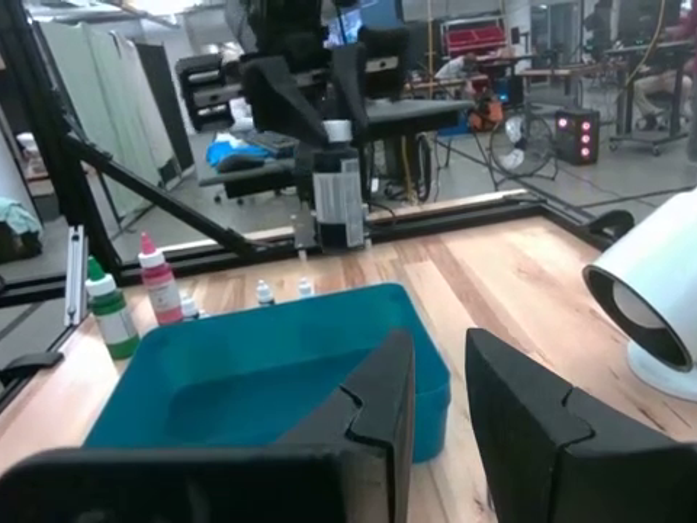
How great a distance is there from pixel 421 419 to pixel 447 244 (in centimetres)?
44.3

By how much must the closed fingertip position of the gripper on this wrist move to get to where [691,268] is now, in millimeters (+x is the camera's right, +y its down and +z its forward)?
(218, -15, 197)

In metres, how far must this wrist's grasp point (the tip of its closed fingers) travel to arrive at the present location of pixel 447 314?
0.443

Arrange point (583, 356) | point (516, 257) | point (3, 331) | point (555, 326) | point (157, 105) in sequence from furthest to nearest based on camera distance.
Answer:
point (157, 105)
point (3, 331)
point (516, 257)
point (555, 326)
point (583, 356)

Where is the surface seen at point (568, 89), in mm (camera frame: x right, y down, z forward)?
(1974, -1544, 4058)

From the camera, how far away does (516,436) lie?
0.071 metres

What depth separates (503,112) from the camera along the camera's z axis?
423.6cm

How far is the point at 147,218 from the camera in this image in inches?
147.06

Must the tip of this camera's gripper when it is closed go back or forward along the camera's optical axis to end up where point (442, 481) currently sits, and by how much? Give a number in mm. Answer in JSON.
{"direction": "forward", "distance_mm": 219}

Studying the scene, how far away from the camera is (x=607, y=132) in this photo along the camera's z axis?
157.92 inches

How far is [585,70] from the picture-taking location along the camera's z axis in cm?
394.7

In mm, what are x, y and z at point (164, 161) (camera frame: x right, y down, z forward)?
(-1845, -1006, 4974)

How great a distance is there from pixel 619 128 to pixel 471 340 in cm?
463.2

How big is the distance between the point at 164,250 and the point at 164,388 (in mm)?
446

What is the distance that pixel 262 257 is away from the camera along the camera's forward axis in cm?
78.5

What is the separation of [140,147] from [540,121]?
3583 millimetres

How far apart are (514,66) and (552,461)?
4.722 metres

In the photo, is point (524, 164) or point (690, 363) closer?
point (690, 363)

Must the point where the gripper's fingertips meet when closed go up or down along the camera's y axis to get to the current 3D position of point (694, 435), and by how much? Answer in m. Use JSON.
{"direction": "down", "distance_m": 0.108}

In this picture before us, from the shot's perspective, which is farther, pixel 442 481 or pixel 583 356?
pixel 583 356

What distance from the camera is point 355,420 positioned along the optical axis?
0.065m

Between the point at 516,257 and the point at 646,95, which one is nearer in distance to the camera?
the point at 516,257

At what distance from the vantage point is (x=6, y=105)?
3.990 m

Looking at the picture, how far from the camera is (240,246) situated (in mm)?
782

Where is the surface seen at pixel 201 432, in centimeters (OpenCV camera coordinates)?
(-12.6, 14.8, 41.9)

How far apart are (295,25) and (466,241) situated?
45.8cm

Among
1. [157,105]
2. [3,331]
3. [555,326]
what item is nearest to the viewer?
[555,326]
